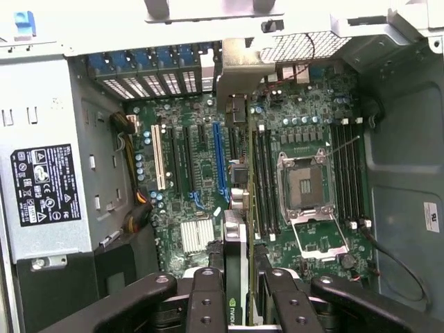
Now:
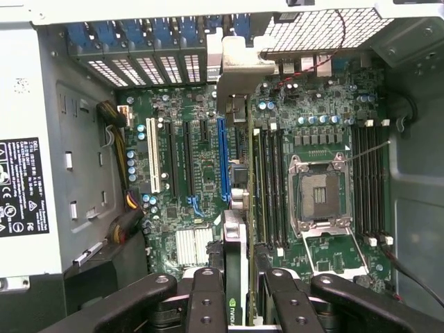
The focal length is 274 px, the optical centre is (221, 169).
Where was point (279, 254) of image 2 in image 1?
[271, 239]
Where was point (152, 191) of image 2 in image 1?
[159, 189]
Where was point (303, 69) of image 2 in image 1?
[284, 77]
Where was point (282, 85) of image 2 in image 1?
[267, 92]
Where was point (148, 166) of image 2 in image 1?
[154, 166]
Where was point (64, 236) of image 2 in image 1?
[92, 222]
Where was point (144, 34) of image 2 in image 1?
[149, 57]
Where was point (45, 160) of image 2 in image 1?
[76, 161]
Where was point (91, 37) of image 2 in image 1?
[107, 61]
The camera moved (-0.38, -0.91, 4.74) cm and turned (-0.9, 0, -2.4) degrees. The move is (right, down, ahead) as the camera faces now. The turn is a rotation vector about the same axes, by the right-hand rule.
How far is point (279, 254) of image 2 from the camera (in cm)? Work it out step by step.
Same point in image 1: (271, 239)
Lens distortion: small
Without the rotation = (271, 239) rotated by (0.9, 0, 2.4) degrees = (268, 236)
Shift in y = 236 - 254 = -18 px
Pixels from centre = 236 - 169 = 67 px
Depth = (focal length * move down - pixels from centre * move ahead) / shift = (274 * (-0.91) - 67 * 4.74) / (-18) = (-249.34 - 317.58) / (-18) = -566.92 / (-18) = 31.5 cm
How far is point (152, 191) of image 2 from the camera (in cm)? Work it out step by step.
Same point in image 1: (159, 189)
Lens distortion: small
Without the rotation = (159, 189) rotated by (0.9, 0, 2.4) degrees = (158, 182)
Shift in y = 182 - 191 = -9 px, too small to triangulate
Estimated depth ≈ 31.3 cm
